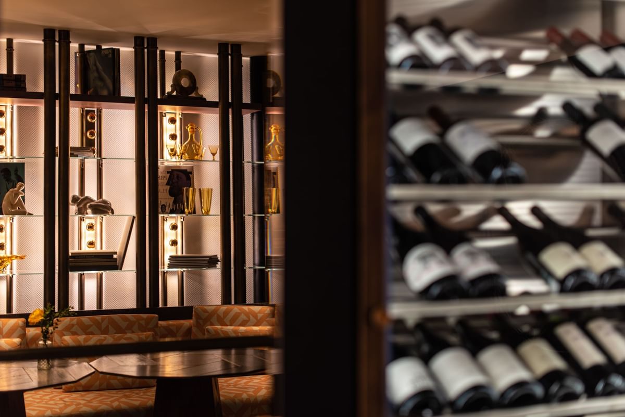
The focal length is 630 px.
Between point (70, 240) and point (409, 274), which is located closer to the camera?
point (409, 274)

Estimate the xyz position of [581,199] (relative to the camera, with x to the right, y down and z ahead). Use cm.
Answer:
(51, -2, 119)

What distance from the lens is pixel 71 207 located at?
15.8 feet

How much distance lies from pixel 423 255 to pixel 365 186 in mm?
175

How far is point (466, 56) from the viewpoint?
115 centimetres

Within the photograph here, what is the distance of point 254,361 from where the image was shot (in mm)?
3297

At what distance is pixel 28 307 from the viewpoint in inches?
188

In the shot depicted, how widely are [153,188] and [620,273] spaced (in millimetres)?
3925

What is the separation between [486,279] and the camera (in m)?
1.12

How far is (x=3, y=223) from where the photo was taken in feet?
15.2

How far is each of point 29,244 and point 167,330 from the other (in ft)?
4.33

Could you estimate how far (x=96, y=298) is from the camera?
193 inches

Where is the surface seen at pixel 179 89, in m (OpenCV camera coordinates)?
(-1.03, -0.93, 4.88)

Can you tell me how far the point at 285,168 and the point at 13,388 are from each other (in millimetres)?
2428

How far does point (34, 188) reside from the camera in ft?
15.7

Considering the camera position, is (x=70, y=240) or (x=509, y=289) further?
(x=70, y=240)

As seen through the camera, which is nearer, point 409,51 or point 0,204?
point 409,51

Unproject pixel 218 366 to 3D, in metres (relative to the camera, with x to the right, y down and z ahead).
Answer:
(-0.48, 0.80, 3.19)

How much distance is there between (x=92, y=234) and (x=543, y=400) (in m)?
4.30

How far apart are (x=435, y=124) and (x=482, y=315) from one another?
36 centimetres

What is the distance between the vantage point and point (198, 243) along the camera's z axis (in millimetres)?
5246
